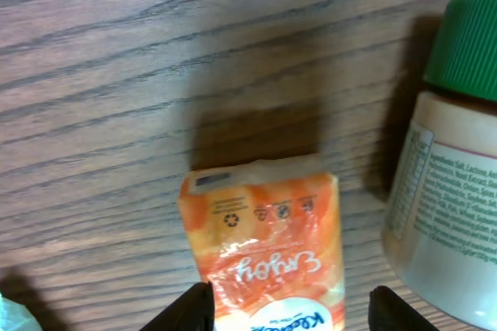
Give me the side offset to the packet @ [260, 208], measured from the fingertips. Give it in cm.
=> left by 1.0 centimeters
The packet @ [260, 208] relative to the end effector axis, up/down, as seen from the wrist camera?
(a) down by 2.4 centimeters
(b) up by 2.4 centimeters
=> (b) up by 2.4 centimeters
